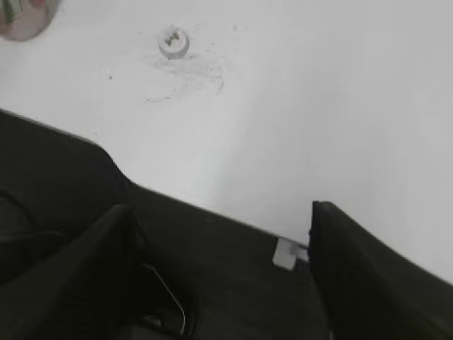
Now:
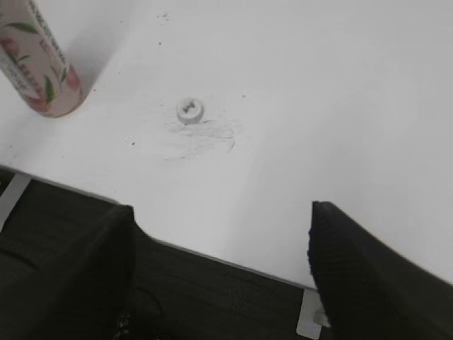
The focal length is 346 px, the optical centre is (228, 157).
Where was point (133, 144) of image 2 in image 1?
[110, 78]
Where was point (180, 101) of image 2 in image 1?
[162, 30]
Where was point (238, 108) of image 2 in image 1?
[230, 42]
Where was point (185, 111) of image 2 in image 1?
[168, 43]
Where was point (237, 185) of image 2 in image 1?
[224, 132]
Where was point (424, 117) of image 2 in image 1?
[431, 65]
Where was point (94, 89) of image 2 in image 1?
[63, 9]
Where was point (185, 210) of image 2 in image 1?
[166, 156]
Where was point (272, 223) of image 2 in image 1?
[258, 174]
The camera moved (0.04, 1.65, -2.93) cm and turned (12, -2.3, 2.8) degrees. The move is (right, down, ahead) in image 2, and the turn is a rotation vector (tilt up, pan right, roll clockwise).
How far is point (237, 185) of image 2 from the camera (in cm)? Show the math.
In image 1: (224, 132)
Lens distortion: small
Without the rotation = (224, 132) rotated by (-12, 2.3, -2.8) degrees = (239, 205)
Shift in y = 205 - 185 = 20 px
Pixels from centre = 205 - 157 = 48 px
Depth = (focal length · move down - pixels from centre · move ahead) / shift = (346 · 1.65 - 48 · (-2.93)) / 20 = (570.9 - (-140.64)) / 20 = 711.54 / 20 = 35.6 cm
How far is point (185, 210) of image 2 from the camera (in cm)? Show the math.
In image 1: (166, 156)
Lens distortion: small
Without the rotation = (166, 156) rotated by (-12, 2.3, -2.8) degrees = (181, 232)
Shift in y = 232 - 210 = 22 px
Pixels from centre = 232 - 157 = 75 px
Depth = (focal length · move down - pixels from centre · move ahead) / shift = (346 · 1.65 - 75 · (-2.93)) / 22 = (570.9 - (-219.75)) / 22 = 790.65 / 22 = 35.9 cm
